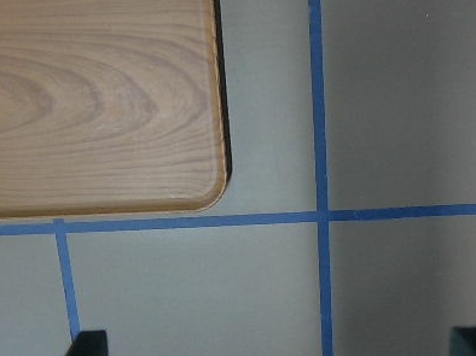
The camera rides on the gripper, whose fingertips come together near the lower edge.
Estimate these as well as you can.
What's the offset between my fingertips and the tray at 41,86, per axis of my own frame (cm)? Answer in a sentence.
=> In the tool frame, the tray at 41,86 is offset from the fingertips by 17.2 centimeters to the left, 6.9 centimeters up and 31.3 centimeters forward.
